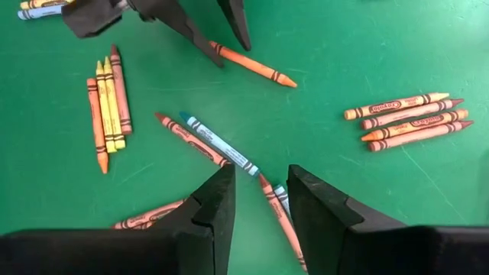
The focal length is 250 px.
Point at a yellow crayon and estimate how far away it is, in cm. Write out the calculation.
Pixel: (119, 140)
Opposite edges: (105, 59), (120, 148)
Size in the image = √((120 - 105)² + (148 - 59)²) = 90 px
Actual size ≈ 9.1 cm
Depth = focal length × actual size / size in the image = 250 × 9.1 / 90 = 25.3 cm
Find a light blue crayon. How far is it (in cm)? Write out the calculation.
Pixel: (194, 123)
Opposite edges: (180, 112), (257, 173)
Size in the image = √((257 - 180)² + (173 - 112)²) = 98 px
Actual size ≈ 9.2 cm
Depth = focal length × actual size / size in the image = 250 × 9.2 / 98 = 23.5 cm
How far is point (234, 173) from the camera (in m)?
0.096
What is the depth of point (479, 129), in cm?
21.8
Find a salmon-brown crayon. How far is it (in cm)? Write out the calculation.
Pixel: (445, 104)
Opposite edges: (361, 125), (463, 100)
Size in the image = √((463 - 361)² + (125 - 100)²) = 105 px
Actual size ≈ 9.3 cm
Depth = focal length × actual size / size in the image = 250 × 9.3 / 105 = 22.1 cm
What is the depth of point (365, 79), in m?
0.229
